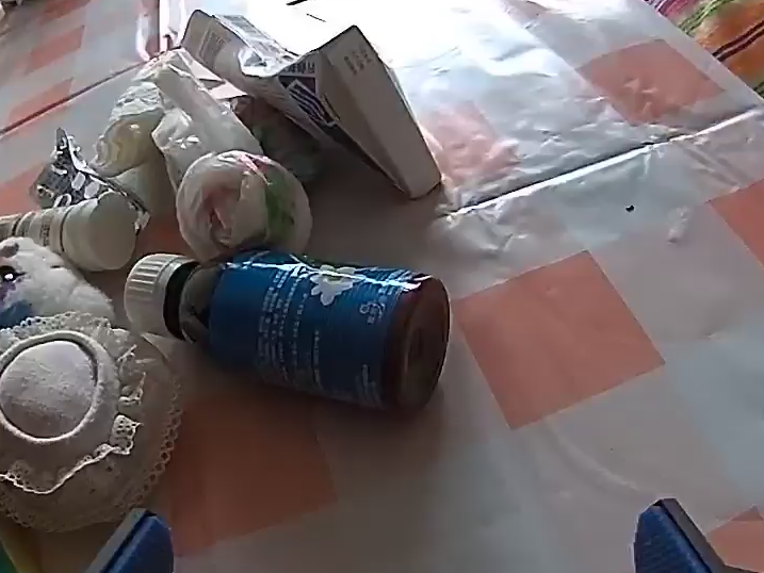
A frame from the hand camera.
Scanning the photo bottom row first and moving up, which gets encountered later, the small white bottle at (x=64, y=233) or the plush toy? The small white bottle
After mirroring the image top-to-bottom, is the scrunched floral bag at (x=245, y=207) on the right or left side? Left
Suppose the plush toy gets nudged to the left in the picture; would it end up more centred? No
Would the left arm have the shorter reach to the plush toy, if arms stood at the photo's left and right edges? Yes
